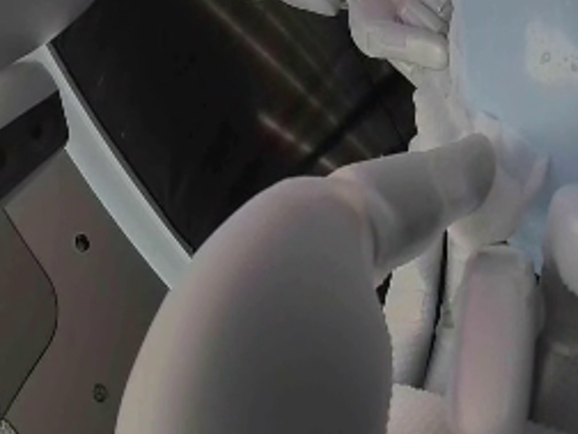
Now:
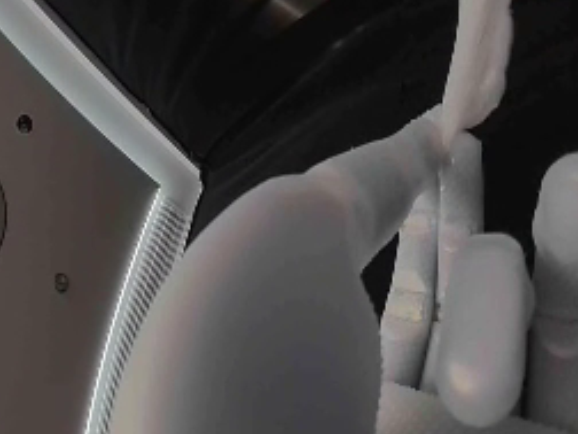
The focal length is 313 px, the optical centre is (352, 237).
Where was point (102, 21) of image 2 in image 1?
[159, 161]
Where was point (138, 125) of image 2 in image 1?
[185, 258]
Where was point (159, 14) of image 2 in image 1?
[211, 166]
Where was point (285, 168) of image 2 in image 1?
hidden
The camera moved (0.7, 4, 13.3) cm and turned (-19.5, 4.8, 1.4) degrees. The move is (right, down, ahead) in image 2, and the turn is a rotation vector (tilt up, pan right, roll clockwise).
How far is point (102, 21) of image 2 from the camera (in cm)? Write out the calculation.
Match in image 1: (159, 161)
Lens distortion: too large to triangulate
Depth by eye ≈ 92.9 cm
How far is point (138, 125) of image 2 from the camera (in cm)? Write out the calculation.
Match in image 1: (185, 258)
Lens distortion: too large to triangulate
Depth by eye ≈ 122.8 cm
